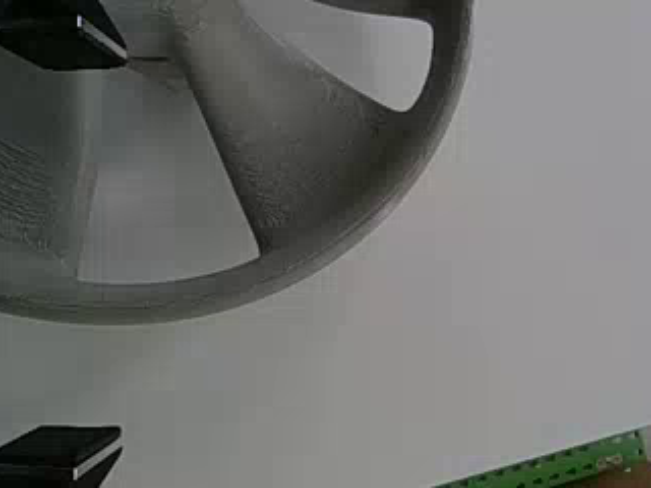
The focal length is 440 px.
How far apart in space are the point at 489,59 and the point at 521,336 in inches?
7.04

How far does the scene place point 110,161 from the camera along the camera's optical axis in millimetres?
269

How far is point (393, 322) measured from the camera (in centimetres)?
27.1

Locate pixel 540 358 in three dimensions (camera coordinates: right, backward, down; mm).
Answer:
(137, -272, 74)

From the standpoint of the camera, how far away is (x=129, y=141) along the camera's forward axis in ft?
0.883

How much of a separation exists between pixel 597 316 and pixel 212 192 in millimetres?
257

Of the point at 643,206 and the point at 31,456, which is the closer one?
the point at 31,456

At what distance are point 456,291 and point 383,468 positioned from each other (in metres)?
0.119

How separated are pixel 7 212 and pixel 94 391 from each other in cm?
13.8

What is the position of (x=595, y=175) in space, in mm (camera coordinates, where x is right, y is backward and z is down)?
(177, -278, -45)

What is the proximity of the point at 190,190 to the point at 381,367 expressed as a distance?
159 millimetres

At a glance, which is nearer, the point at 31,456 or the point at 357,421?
the point at 31,456

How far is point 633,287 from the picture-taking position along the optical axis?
0.276 m

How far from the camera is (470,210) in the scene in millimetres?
274

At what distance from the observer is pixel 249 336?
0.883ft

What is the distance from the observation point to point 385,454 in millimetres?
268

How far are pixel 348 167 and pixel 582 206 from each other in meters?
0.185

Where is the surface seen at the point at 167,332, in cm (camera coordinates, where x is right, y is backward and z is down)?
(-9.4, -26.8, 5.3)

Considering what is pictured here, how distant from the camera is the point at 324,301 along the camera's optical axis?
0.888ft

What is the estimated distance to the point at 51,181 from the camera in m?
0.190

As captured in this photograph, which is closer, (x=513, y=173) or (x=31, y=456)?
(x=31, y=456)
